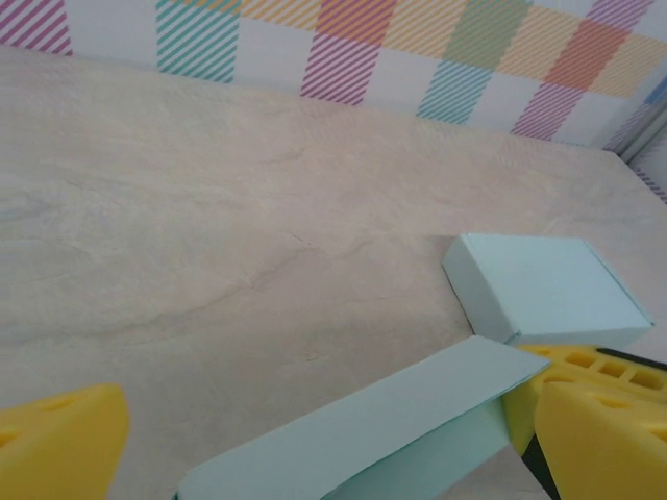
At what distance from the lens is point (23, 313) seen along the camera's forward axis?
25.3 centimetres

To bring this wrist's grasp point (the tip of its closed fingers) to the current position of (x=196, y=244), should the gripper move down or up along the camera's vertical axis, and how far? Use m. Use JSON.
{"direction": "up", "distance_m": 0.041}

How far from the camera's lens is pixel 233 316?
0.292 m

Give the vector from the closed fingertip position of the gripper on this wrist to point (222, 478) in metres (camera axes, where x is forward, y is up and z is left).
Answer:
(0.026, -0.032, 0.032)

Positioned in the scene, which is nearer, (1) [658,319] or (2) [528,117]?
(1) [658,319]

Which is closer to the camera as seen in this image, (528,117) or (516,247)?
(516,247)

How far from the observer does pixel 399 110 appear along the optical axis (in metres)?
0.581

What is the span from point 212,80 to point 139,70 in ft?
0.270

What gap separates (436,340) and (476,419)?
0.526 ft

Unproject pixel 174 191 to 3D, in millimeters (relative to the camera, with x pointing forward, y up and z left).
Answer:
(357, 53, 134)

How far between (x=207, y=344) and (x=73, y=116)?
10.86 inches

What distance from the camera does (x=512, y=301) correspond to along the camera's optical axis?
1.044ft

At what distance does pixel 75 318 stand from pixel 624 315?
0.423 metres

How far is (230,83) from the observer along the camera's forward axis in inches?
19.89

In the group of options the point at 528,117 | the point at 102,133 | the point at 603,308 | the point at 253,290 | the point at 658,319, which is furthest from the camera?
the point at 528,117

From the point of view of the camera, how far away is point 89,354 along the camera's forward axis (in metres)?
0.247

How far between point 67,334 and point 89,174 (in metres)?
0.154

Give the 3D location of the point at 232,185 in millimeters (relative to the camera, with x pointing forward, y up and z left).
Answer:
(382, 61, 88)

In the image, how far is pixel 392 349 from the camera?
30.9 centimetres

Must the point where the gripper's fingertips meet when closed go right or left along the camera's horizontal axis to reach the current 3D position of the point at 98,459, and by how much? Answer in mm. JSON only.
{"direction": "left", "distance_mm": 48}

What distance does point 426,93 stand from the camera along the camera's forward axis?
0.573 m

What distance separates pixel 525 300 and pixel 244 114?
35.1cm

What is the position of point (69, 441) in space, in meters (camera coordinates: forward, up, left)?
(0.074, -0.035, 0.047)

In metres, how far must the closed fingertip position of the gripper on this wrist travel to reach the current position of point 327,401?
0.187

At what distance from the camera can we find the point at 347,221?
0.393 metres

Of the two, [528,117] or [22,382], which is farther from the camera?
[528,117]

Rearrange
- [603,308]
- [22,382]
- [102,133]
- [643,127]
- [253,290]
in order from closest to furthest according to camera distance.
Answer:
1. [22,382]
2. [253,290]
3. [603,308]
4. [102,133]
5. [643,127]
